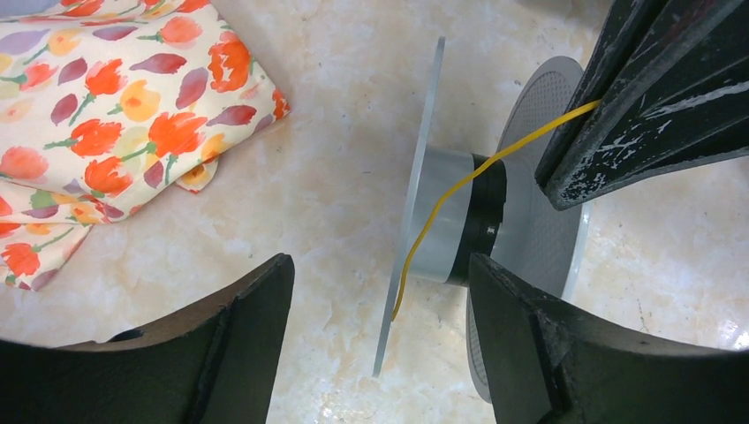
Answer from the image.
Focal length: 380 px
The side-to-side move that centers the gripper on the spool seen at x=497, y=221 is 0.06 meters to the right.
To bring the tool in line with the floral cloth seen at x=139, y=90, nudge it left.
